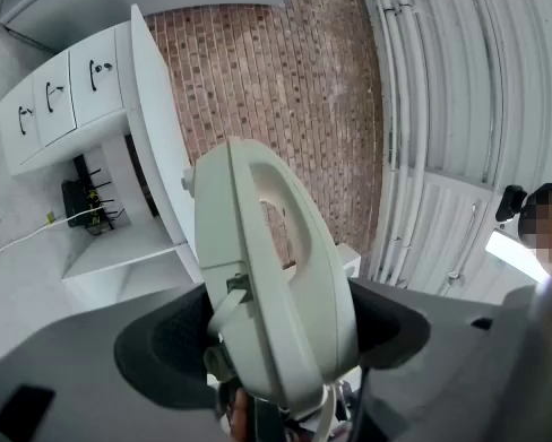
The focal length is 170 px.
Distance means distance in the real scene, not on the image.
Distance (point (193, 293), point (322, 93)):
56 inches.
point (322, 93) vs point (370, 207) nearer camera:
Point (322, 93).
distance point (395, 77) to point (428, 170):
35 inches.
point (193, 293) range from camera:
3 inches.
